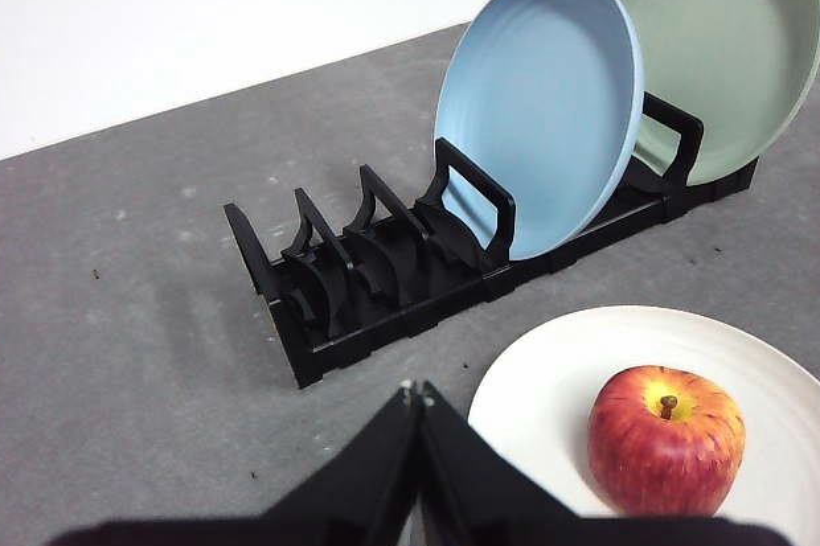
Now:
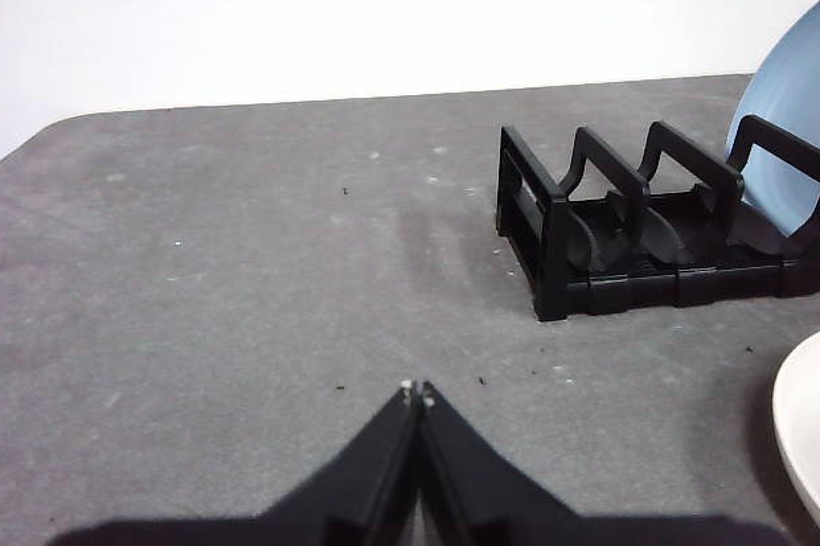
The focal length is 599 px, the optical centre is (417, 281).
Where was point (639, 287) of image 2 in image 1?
[374, 332]
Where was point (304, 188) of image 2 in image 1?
[52, 282]
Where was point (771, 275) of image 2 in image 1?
[476, 288]
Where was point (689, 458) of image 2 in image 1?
hidden
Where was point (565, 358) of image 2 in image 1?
[323, 425]
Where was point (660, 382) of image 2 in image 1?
hidden
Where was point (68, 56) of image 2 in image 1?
out of view
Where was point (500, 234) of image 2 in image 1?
[258, 292]
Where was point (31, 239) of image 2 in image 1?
out of view
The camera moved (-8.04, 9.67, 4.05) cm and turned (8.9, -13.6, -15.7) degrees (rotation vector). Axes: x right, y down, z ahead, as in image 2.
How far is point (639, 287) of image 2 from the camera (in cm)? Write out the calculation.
In image 1: (374, 332)
Lens distortion: small
Without the rotation = (374, 332) rotated by (-8.9, 13.6, 15.7) degrees = (491, 434)
Disparity in x = 491 - 639 = -148 px
Pixels from centre = 491 - 417 = 74 px
Depth = (focal length * move right - pixels from centre * move ahead) / disparity = (599 * (-8.04) - 74 * 4.05) / (-148) = (-4815.96 - 299.7) / (-148) = -5115.66 / (-148) = 34.6 cm
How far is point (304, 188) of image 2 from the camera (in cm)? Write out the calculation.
In image 1: (52, 282)
Lens distortion: small
Without the rotation = (52, 282) rotated by (-8.9, 13.6, 15.7) degrees = (223, 299)
Disparity in y = 299 - 188 = 111 px
Pixels from centre = 299 - 281 = 18 px
Depth = (focal length * move down - pixels from centre * move ahead) / disparity = (599 * 9.67 - 18 * 4.05) / 111 = (5792.33 - 72.9) / 111 = 5719.43 / 111 = 51.5 cm
